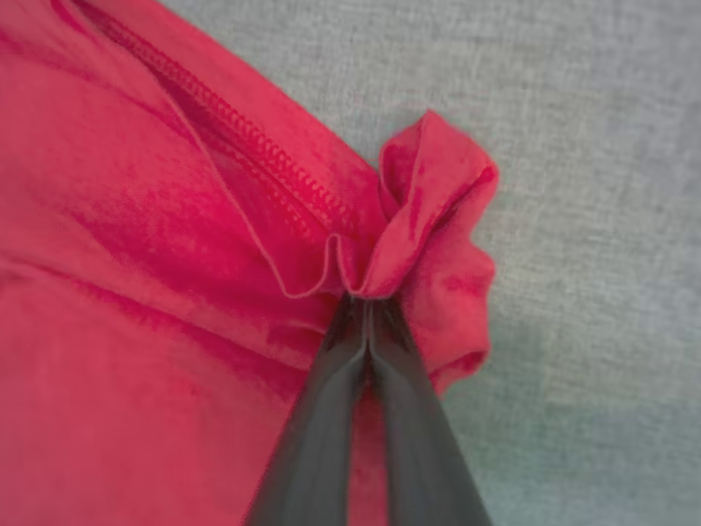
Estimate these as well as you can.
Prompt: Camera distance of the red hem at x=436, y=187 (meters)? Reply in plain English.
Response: Around 0.084 m.

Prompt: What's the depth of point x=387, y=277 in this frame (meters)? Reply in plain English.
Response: Point x=387, y=277 sits about 0.087 m away.

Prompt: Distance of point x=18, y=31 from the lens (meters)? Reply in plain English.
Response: Looks like 0.099 m.

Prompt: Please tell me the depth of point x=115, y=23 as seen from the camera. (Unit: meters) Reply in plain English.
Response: Somewhere near 0.096 m.

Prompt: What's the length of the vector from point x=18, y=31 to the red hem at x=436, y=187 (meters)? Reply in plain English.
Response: I'd say 0.126 m.

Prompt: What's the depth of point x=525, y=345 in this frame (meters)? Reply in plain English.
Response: I'd say 0.095 m.

